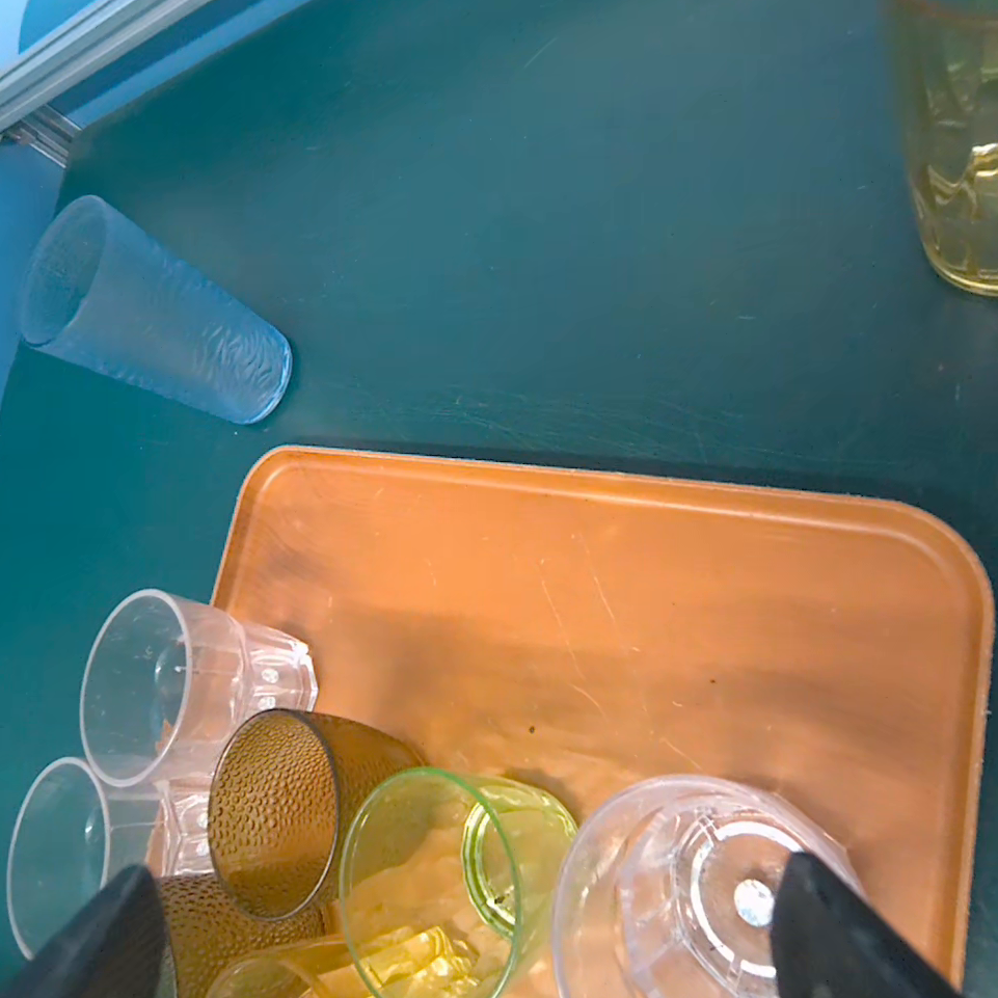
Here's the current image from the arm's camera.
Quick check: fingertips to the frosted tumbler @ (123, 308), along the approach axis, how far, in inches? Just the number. 12.0
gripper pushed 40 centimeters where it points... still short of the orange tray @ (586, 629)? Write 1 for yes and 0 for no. 0
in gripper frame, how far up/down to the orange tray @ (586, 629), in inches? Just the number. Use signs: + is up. -3.9
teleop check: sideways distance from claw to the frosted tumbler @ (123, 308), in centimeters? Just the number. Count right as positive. -16.4
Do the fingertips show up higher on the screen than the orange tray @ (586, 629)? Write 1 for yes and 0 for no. 0
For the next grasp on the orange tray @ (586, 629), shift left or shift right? right
